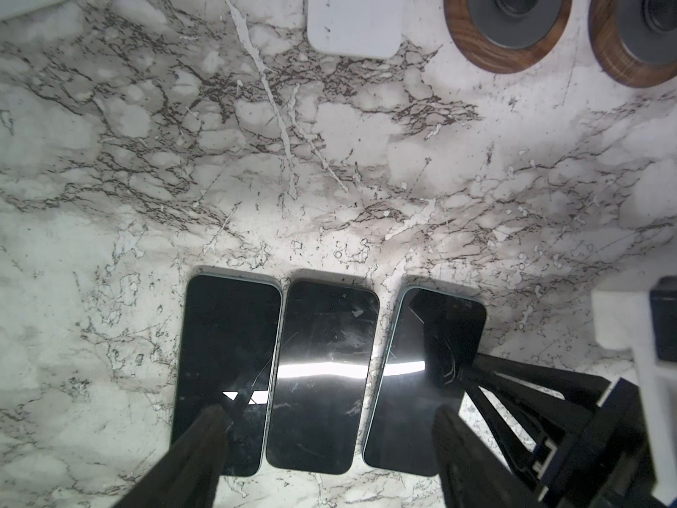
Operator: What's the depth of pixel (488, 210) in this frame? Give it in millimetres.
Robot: 232 millimetres
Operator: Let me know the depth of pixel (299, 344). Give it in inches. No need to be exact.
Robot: 9 inches
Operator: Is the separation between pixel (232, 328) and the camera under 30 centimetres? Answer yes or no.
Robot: yes
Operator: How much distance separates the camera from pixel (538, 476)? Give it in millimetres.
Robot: 169 millimetres
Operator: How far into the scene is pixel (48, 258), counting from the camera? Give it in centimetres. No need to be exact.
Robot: 20 centimetres
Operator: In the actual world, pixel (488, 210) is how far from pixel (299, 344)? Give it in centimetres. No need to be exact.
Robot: 18 centimetres
